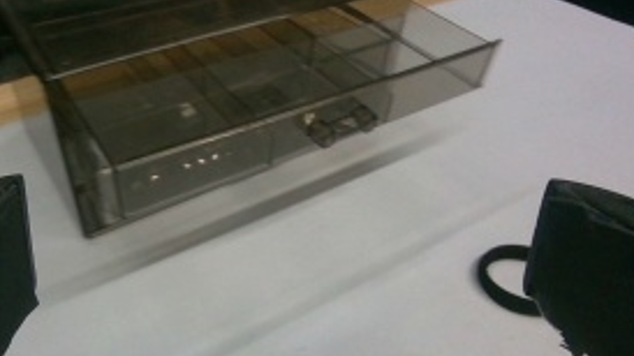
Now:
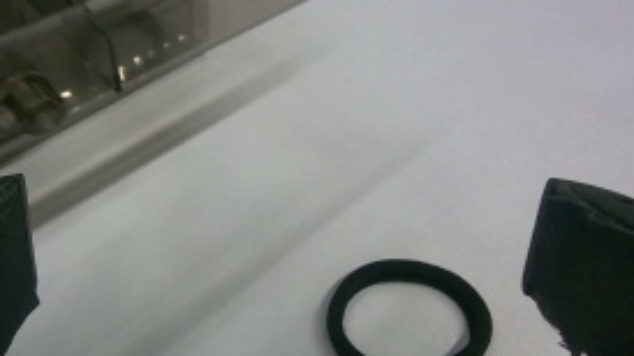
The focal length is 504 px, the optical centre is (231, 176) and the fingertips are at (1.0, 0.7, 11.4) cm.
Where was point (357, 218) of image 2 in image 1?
[490, 224]
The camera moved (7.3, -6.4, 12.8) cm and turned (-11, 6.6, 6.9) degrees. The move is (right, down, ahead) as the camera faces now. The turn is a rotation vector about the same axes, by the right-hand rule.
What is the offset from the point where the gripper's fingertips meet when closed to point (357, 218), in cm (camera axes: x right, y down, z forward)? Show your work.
In image 1: (490, 224)
Lens distortion: small
Without the rotation = (490, 224) rotated by (11, -6.6, -6.9) degrees = (420, 100)
Shift in y = 100 - 218 = -118 px
Pixels from centre = 100 - 176 = -76 px
Depth = (focal length * move down - pixels from centre * move ahead) / shift = (504 * (-6.4) - (-76) * 12.8) / (-118) = (-3225.6 - (-972.8)) / (-118) = -2252.8 / (-118) = 19.1 cm
Right of the camera = (x - centre x) * depth / focal length = (357 - 231) * 19.1 / 504 = 4.8 cm
Down from the camera = (y - centre y) * depth / focal length = (218 - 176) * 19.1 / 504 = 1.6 cm
From the fingertips = (right, down, depth) - fingertips = (4.8, 1.6, 19.1) - (1.0, 0.7, 11.4) = (3.8, 0.9, 7.7) cm
Between the fingers? no
